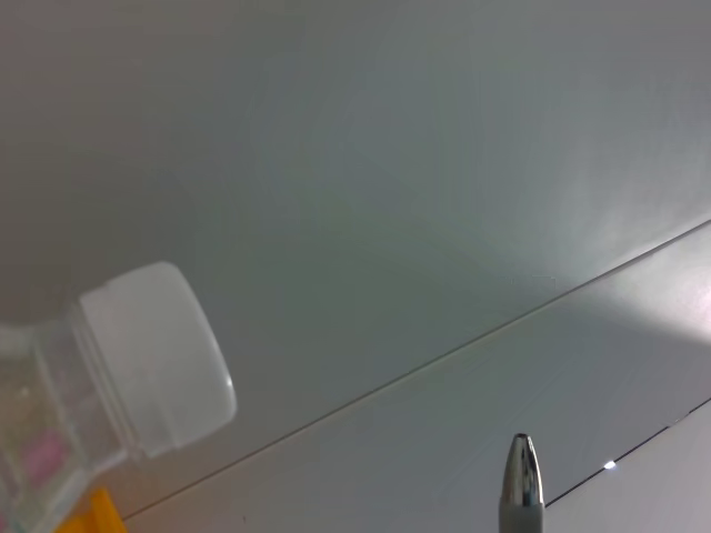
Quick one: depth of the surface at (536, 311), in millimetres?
685 millimetres or so.
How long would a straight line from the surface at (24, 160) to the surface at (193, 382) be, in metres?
They're about 0.294 metres apart.
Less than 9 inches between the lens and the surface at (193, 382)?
Yes.
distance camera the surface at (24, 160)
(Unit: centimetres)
The camera is 35.9 centimetres from the surface at (24, 160).
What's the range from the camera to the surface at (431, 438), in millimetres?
The surface at (431, 438) sits about 708 millimetres away.
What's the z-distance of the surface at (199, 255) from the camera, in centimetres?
Its depth is about 44.4 centimetres.
